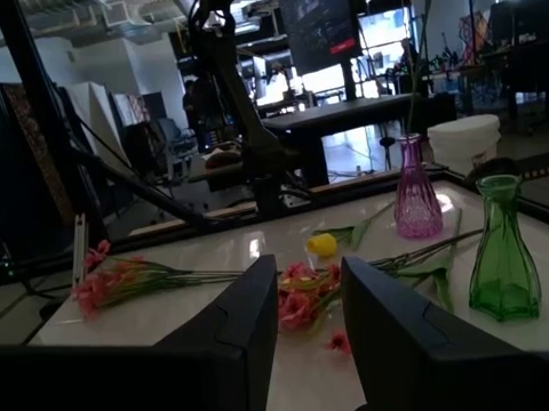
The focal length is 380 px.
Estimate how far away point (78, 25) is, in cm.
461.1
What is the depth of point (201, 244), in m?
0.71
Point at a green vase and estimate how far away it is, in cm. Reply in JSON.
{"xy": [506, 283], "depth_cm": 34.1}
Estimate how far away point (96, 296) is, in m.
0.54
